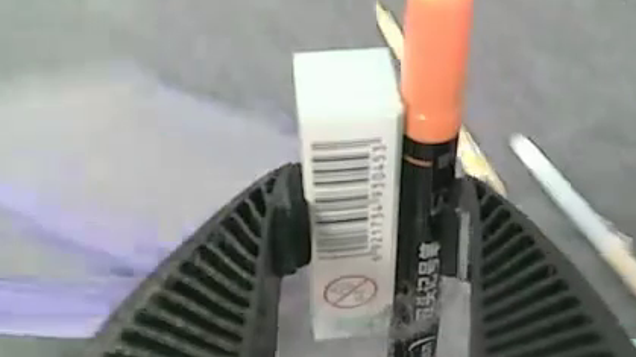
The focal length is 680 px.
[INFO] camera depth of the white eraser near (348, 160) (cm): 11.9
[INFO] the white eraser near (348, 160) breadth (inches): 0.7
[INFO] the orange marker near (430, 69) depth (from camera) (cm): 11.1
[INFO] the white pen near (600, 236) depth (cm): 39.0
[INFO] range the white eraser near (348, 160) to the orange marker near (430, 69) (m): 0.022
